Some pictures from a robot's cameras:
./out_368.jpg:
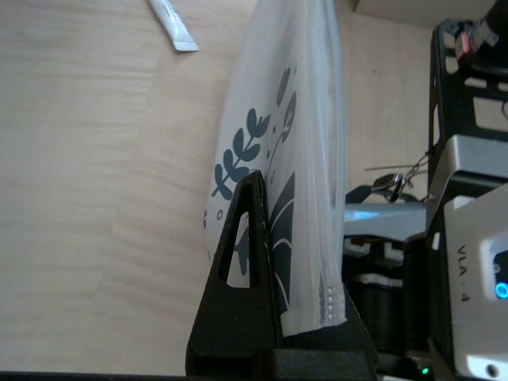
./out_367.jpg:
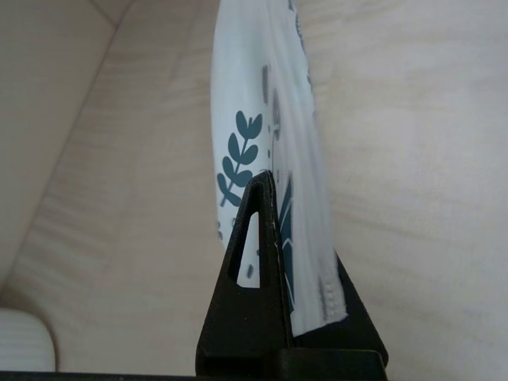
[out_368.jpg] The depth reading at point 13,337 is 6.5 inches.
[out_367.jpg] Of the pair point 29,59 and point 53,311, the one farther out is point 29,59.
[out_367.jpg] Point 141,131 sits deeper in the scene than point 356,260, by 4.0 inches.
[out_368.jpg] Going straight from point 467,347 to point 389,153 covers 37.7 inches.
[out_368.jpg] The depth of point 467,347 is 14.0 inches.
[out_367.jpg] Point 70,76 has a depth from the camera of 12.0 inches.
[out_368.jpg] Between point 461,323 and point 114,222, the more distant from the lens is point 461,323.
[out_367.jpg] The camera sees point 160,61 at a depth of 11.3 inches.
